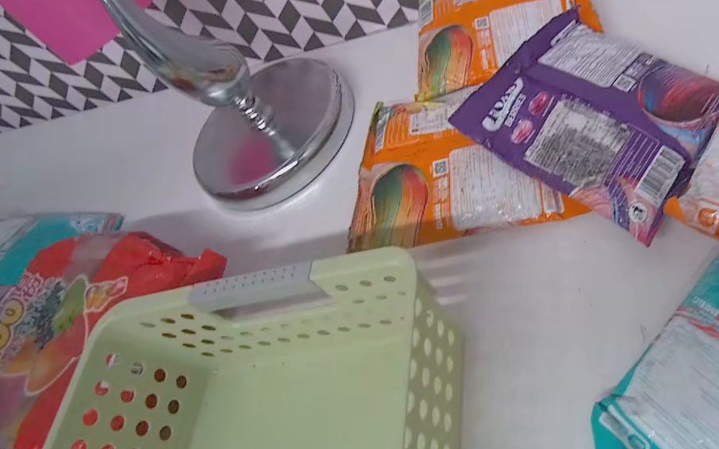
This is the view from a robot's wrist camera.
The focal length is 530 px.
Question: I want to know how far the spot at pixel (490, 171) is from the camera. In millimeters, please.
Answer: Estimated at 365 millimeters.

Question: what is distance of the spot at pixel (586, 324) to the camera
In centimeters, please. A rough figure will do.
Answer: It's roughly 30 centimeters from the lens.

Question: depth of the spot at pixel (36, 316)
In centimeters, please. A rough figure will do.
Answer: About 49 centimeters from the camera.

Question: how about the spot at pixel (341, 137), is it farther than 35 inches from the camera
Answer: No.

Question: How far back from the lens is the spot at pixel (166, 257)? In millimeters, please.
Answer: Maybe 453 millimeters.

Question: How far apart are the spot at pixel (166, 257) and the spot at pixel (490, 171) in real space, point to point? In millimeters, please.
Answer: Roughly 246 millimeters.

